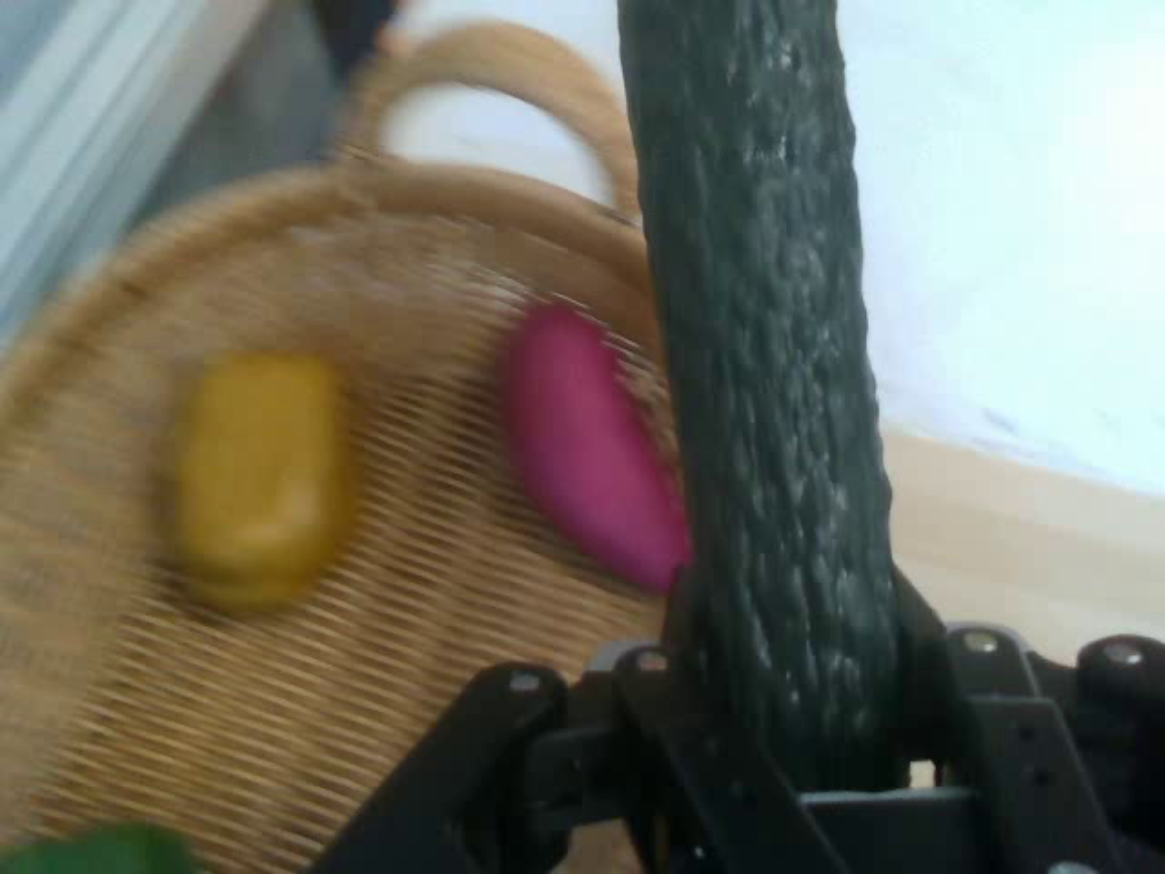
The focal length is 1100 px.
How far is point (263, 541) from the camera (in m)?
0.343
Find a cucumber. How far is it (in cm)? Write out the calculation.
Pixel: (741, 126)
Edges: (675, 403), (872, 379)
Apparent size = sqrt((872 - 675)^2 + (403 - 379)^2) = 198 px
True size: about 2.6 cm
Distance from the camera = focal length * true size / apparent size = 1100 * 2.6 / 198 = 14.4 cm
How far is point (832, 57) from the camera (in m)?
0.142
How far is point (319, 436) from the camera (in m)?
0.365
